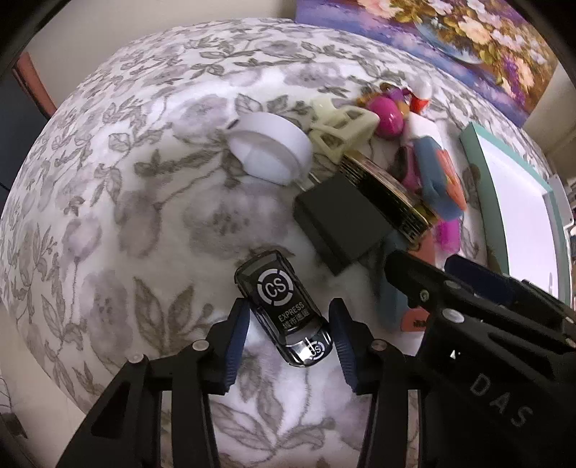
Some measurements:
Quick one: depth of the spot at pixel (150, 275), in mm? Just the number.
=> 134
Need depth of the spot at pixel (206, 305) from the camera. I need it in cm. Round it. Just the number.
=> 13
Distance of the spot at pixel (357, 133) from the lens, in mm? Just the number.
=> 139
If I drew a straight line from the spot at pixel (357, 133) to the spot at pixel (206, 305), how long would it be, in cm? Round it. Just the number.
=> 16
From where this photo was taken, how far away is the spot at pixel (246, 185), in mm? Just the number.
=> 155
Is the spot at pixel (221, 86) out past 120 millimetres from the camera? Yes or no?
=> Yes.
